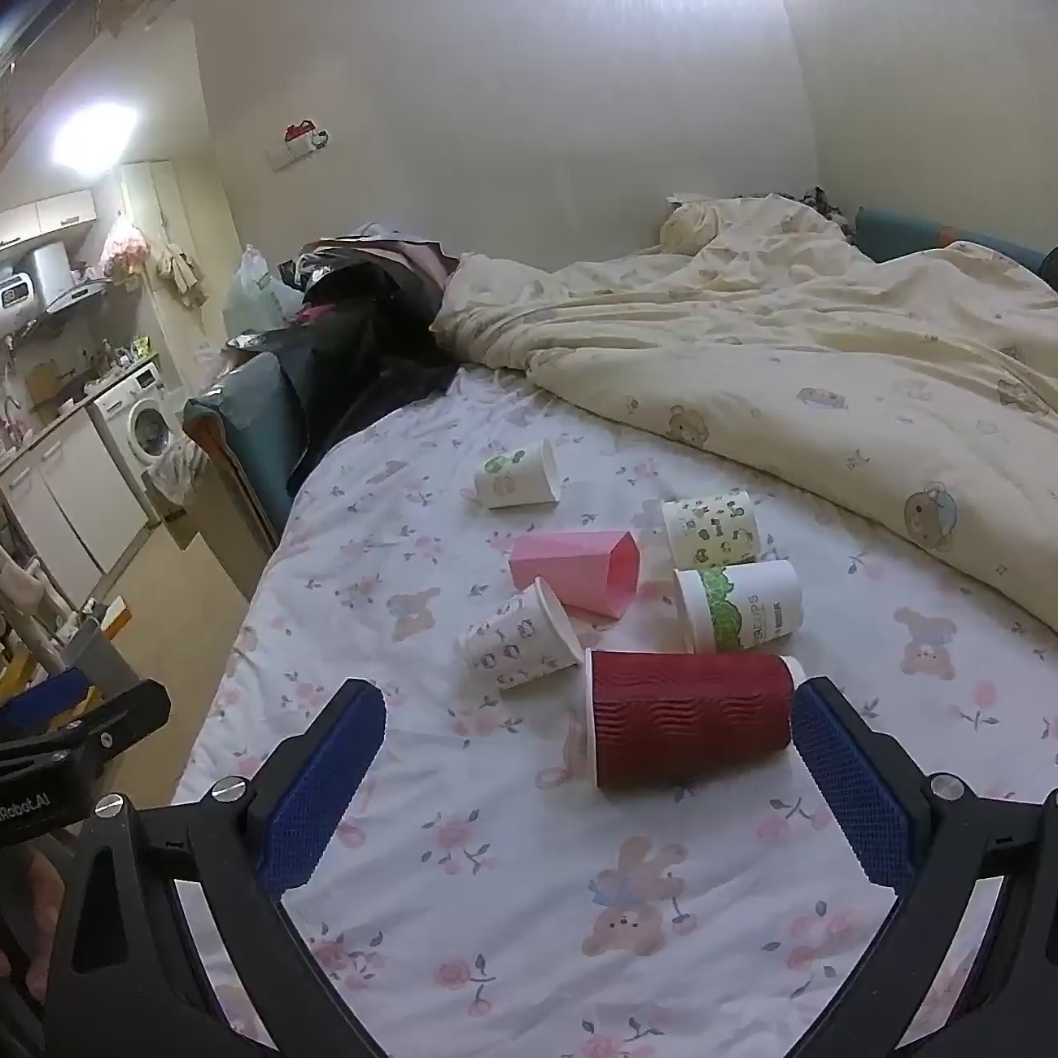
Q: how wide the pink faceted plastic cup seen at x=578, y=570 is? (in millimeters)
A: about 65 mm
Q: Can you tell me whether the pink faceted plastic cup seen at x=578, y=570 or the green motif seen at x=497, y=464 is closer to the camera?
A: the pink faceted plastic cup
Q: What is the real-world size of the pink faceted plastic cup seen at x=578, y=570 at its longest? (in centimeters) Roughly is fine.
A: about 11 cm
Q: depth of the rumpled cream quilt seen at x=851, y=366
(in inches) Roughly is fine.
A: about 21 in
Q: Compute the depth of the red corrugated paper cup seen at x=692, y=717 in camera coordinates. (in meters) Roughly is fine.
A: about 0.25 m
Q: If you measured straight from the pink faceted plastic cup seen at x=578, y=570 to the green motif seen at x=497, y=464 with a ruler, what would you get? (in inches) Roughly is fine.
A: about 8 in
